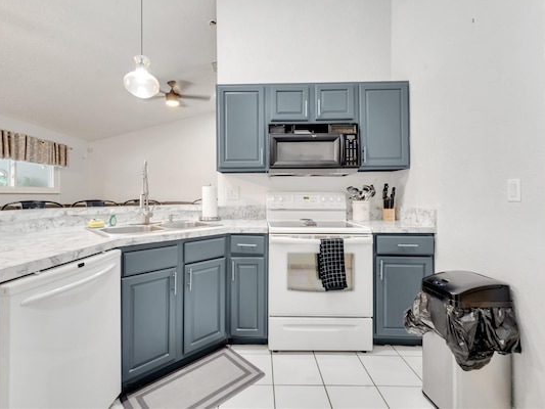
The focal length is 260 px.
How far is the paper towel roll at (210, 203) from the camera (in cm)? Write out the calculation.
Edges: (209, 185), (209, 220)
Actual span ≈ 31.6 cm
Span in the image = 220 - 185 = 35 px
Depth = focal length * actual span / span in the image = 260 * 31.6 / 35 = 234.7 cm
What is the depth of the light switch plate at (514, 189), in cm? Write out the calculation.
Edges: (514, 178), (514, 202)
Actual span ≈ 11.6 cm
Span in the image = 202 - 178 = 24 px
Depth = focal length * actual span / span in the image = 260 * 11.6 / 24 = 125.7 cm
